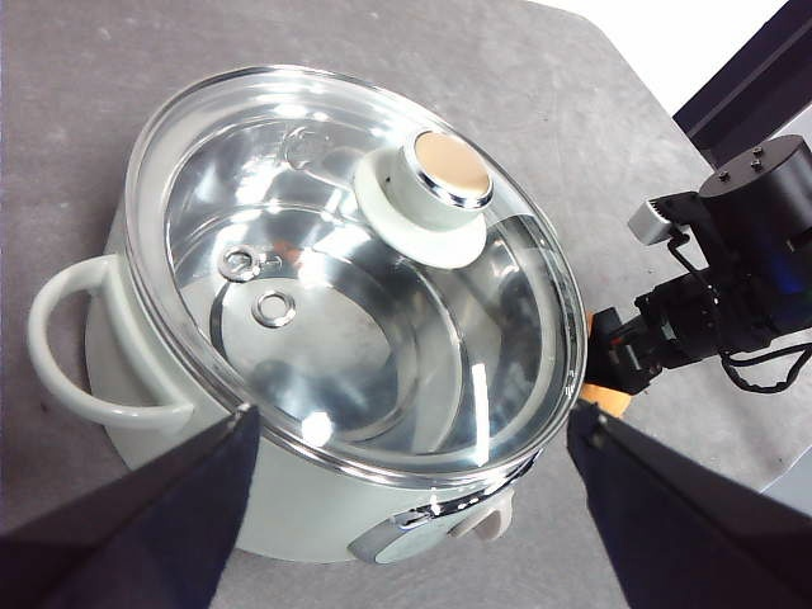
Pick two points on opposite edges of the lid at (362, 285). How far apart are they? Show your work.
Physical span ≈ 23.3 cm
Edges: (151, 120), (552, 434)
Apparent span = √((552 - 151)² + (434 - 120)²) = 509 px
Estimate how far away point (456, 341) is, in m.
0.388
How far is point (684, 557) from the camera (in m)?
0.088
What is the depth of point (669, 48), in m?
1.245
